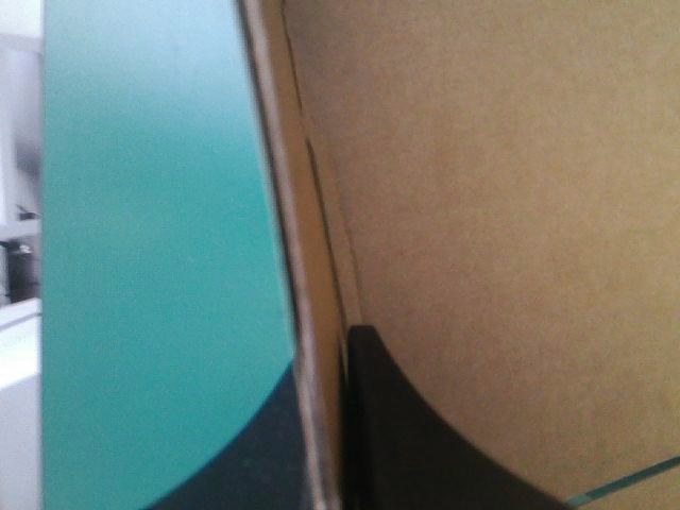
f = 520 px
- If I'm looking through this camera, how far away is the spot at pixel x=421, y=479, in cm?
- roughly 6.3 cm
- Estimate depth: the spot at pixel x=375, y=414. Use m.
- roughly 0.081 m
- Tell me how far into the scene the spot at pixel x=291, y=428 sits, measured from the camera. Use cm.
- roughly 7.7 cm
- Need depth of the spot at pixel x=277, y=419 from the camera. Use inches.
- roughly 3.2 in
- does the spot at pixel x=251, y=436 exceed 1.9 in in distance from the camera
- yes
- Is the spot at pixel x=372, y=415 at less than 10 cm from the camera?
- yes
